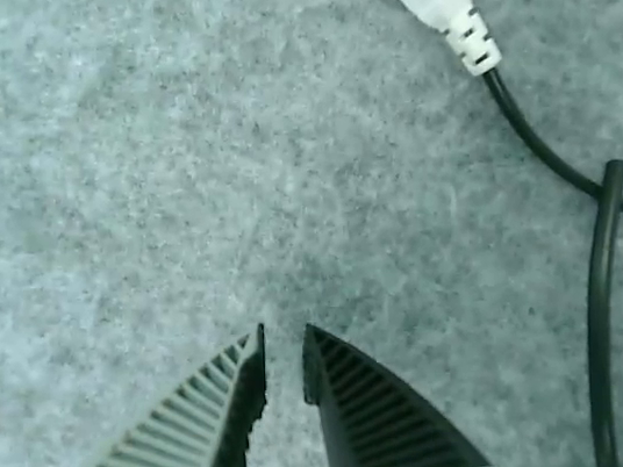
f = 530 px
### Tell me the distance between the camera and pixel 109,357. Report lengths in inches. Answer in a sentence.
Pixel 109,357 sits about 5.3 inches away.

### Need depth of pixel 263,232 from the camera. Report lengths in inches. Tell me briefly.
Around 5.3 inches.

### How far off is pixel 475,37 from pixel 616,173 in inches? Answer in a sentence.
It comes to 1.9 inches.

### depth from camera for pixel 616,173
Report lengths in inches. Tell me briefly.
Estimated at 5.1 inches.

